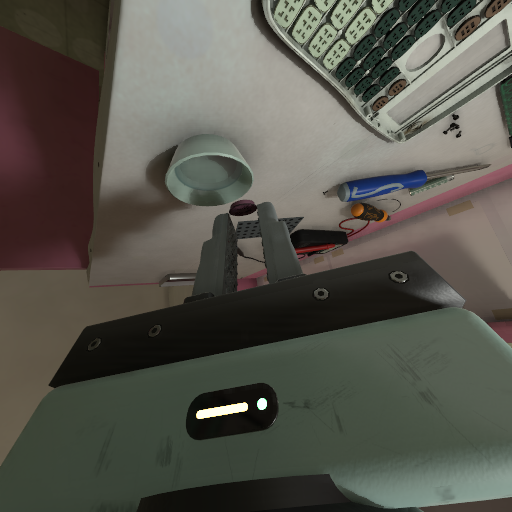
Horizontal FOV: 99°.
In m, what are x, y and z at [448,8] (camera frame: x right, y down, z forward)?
(0.087, -0.111, 0.097)

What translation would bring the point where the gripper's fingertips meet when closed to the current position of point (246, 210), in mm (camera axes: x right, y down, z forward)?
(0, -6, -4)

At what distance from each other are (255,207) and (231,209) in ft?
0.053

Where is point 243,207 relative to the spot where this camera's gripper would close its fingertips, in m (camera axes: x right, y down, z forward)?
(-0.002, -0.007, -0.009)

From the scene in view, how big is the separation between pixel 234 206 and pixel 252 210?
0.050 ft

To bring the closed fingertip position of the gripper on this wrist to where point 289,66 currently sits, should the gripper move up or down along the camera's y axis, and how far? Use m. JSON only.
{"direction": "up", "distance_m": 0.074}

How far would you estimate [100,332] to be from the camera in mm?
71

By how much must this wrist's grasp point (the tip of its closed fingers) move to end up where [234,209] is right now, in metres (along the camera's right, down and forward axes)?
(-0.007, -0.006, -0.009)

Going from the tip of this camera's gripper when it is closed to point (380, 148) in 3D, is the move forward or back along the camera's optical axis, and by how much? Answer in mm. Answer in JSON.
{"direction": "forward", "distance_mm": 40}

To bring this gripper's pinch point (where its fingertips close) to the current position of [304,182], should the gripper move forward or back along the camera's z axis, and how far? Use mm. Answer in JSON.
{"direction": "forward", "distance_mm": 70}

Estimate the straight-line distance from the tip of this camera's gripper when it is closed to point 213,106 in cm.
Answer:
7.0

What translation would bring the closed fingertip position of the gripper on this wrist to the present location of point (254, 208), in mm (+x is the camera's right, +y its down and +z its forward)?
(6, -7, -6)

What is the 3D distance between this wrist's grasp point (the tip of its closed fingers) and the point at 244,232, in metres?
0.168

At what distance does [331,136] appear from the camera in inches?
6.50

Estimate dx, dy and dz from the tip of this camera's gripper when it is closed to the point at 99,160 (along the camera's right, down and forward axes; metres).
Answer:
(-0.109, -0.046, 0.009)

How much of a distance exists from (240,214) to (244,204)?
16mm

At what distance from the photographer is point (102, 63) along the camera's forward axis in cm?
66.5

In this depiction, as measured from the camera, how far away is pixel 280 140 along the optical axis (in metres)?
0.160

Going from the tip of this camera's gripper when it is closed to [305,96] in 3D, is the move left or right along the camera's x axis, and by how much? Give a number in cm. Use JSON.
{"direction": "right", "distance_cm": 3.6}

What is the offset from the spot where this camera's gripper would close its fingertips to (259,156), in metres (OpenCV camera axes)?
(0.009, -0.055, 0.022)
